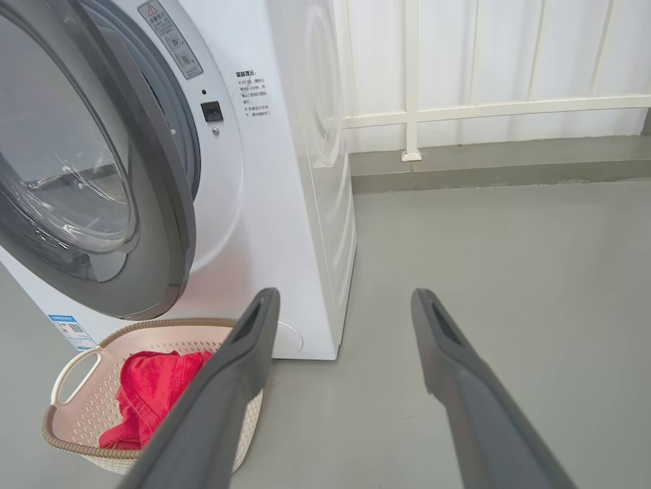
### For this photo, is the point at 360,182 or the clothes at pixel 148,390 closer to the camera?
It looks like the clothes at pixel 148,390 is nearer.

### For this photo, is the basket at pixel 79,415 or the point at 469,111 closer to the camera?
It looks like the basket at pixel 79,415 is nearer.

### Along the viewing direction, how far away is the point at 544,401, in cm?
About 50 centimeters.

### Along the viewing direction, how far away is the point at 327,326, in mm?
Approximately 554 millimeters.

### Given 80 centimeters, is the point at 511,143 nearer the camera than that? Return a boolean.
false

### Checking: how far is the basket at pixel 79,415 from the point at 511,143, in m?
Roughly 1.47 meters.

